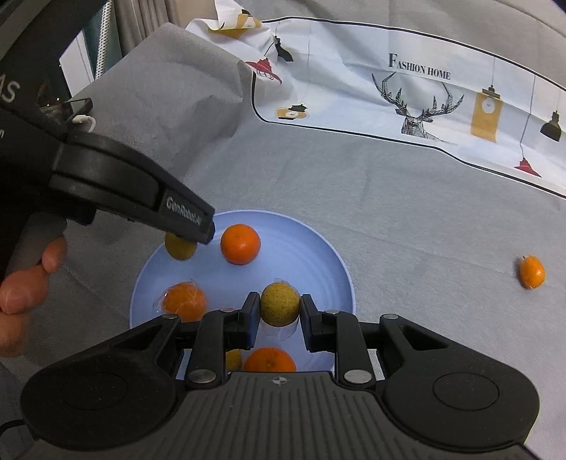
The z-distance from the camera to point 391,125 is 16.8 in.
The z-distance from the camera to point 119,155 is 2.8 in.
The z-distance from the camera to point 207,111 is 12.7 in.
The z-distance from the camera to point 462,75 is 13.3 in.
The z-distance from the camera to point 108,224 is 9.5 in.
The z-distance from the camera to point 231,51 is 14.1 in.
